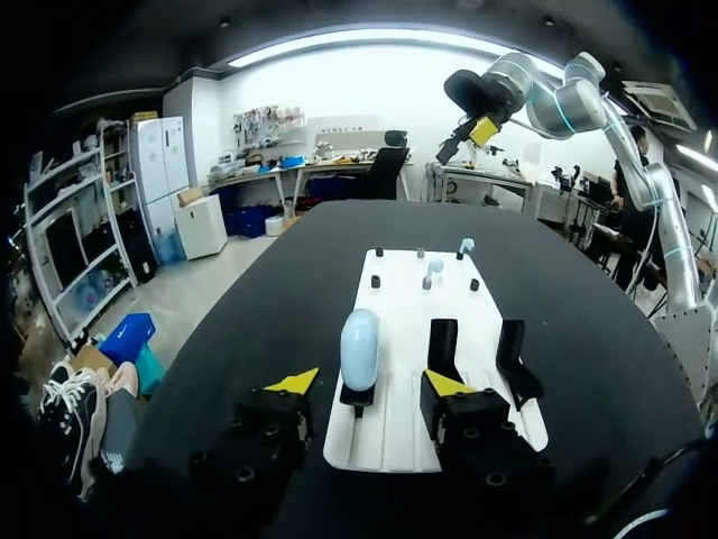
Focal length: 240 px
Verify: pixel column 451, row 108 has smaller depth from the camera than pixel column 274, row 142. Return JSON.
Answer: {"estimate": true}
Pixel column 202, row 438 — depth (meters)? Return JSON.
Answer: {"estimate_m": 0.12}
Taking pixel column 265, row 326 as the reference, how far behind it is pixel column 176, row 245 in depth (meters)? Return JSON.
Answer: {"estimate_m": 1.79}
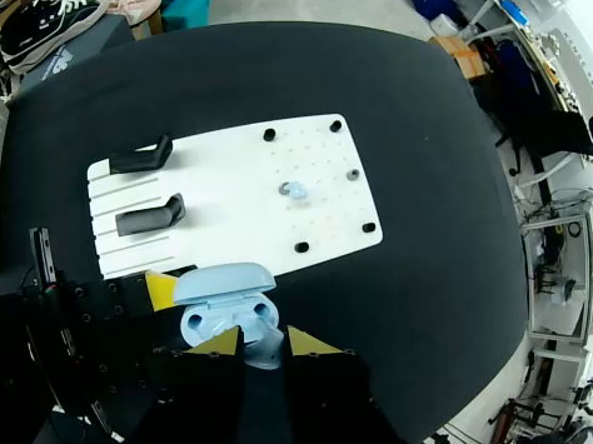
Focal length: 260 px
Verify: pixel column 39, row 214 has smaller depth from the camera than pixel column 443, row 206. Return JSON.
Answer: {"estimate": true}
Pixel column 300, row 51 — depth (meters)? Return JSON.
Answer: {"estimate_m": 0.31}
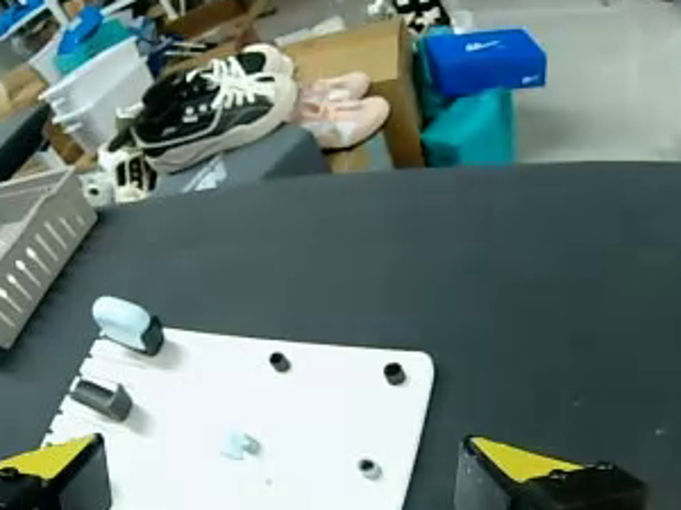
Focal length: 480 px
Verify: pixel column 507, row 361 has smaller depth from the camera than pixel column 439, row 157. Return JSON.
Answer: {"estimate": true}
Pixel column 244, row 137 — depth (meters)? Return JSON.
Answer: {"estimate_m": 0.79}
